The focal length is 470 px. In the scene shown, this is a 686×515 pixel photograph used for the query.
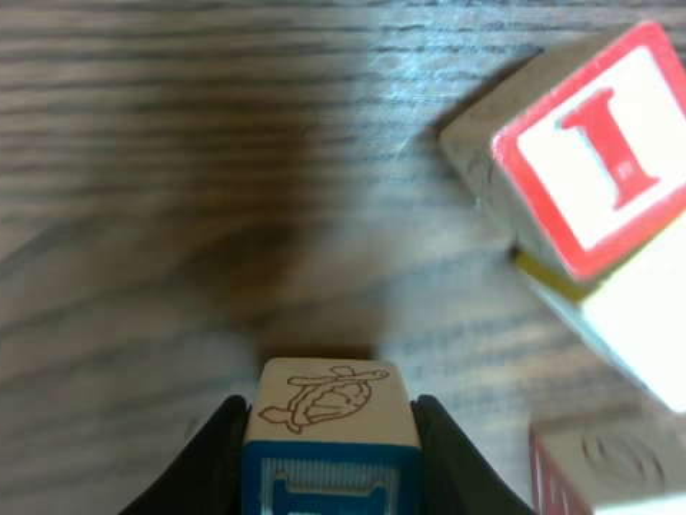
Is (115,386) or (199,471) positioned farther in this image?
(115,386)

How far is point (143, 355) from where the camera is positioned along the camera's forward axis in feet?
0.361

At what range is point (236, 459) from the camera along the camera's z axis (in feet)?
0.250

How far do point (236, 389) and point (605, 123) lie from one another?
0.312 feet

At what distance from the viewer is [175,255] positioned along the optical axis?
104 mm

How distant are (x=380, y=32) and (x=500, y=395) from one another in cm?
9.1

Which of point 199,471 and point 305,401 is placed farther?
point 305,401

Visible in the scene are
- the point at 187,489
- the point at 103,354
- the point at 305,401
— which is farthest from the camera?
the point at 103,354

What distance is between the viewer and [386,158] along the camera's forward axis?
101 mm

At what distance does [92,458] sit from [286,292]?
6.9cm

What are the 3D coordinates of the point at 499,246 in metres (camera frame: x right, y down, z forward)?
(0.036, -0.002, 0.108)

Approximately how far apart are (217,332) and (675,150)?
0.313 feet

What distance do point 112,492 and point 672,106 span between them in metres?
0.149

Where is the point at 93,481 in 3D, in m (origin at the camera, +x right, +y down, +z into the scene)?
(-0.066, 0.059, 0.119)

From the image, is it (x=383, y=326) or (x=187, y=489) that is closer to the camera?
(x=187, y=489)

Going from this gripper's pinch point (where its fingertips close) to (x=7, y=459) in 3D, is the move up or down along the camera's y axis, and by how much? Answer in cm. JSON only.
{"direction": "down", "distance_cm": 1.9}

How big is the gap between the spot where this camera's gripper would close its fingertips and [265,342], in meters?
0.025

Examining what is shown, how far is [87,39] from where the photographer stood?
0.091 meters

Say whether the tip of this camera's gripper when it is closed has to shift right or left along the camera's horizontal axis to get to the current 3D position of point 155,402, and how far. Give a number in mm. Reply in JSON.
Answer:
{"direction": "left", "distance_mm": 42}

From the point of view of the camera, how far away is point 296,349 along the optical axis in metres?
0.112

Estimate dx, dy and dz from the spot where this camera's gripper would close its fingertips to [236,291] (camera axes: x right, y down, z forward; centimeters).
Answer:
(-2.0, -2.6, 1.2)

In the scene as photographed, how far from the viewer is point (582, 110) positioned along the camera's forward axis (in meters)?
0.070

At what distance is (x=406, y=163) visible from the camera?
0.334 ft

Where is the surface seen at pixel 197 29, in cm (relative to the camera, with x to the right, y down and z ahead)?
(-2.9, -4.6, 9.2)

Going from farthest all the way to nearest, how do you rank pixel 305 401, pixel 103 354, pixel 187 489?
pixel 103 354, pixel 305 401, pixel 187 489

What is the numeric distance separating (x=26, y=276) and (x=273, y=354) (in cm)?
6.0

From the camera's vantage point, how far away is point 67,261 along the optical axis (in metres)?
0.103
